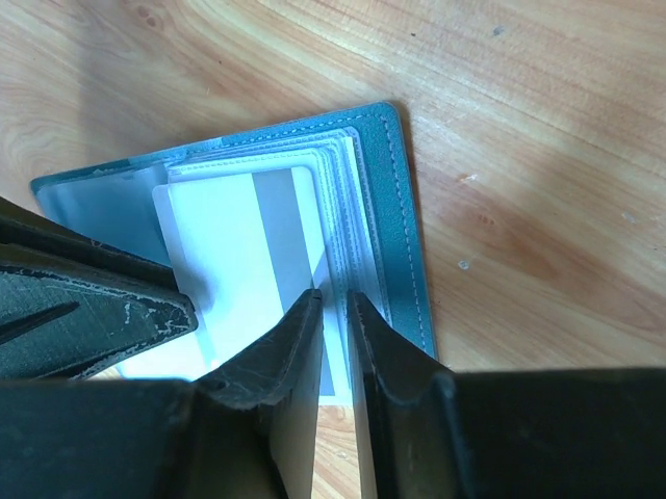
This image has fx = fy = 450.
Measured from the camera, the white credit card near (236,260) is 15.3 cm away.
From where the picture was taken, the point at (570,23) is about 10.4 cm away.
The point at (343,361) sits 15.8 cm from the camera.
